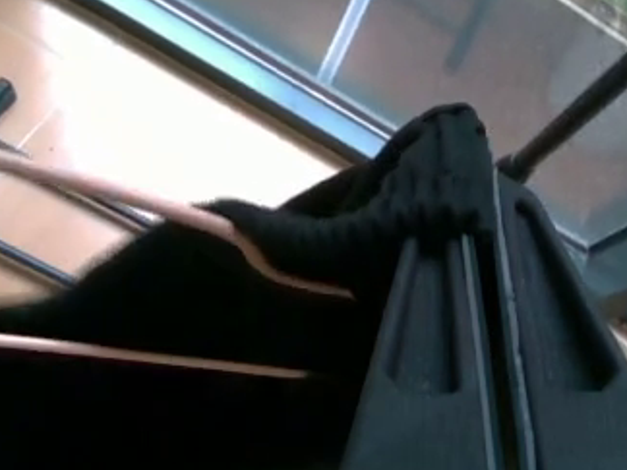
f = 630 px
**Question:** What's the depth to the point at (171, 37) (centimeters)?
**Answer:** 133.2 centimeters

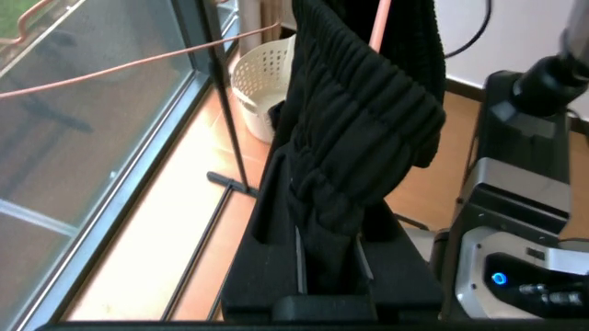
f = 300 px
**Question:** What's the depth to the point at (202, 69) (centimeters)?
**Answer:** 158.0 centimeters

